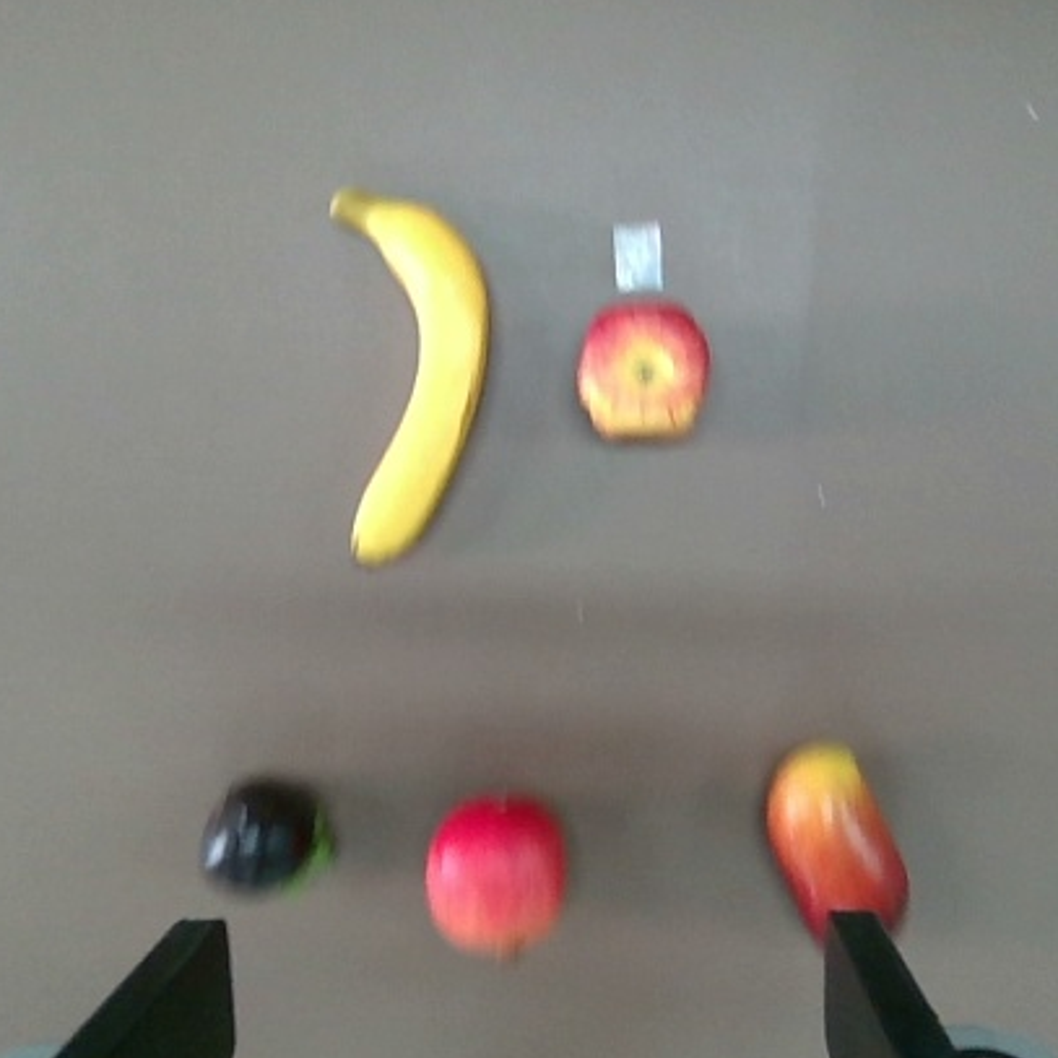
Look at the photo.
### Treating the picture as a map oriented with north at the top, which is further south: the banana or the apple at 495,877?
The apple.

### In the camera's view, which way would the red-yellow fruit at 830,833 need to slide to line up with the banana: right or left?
Left.

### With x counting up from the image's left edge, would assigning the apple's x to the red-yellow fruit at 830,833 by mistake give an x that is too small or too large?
Too small.

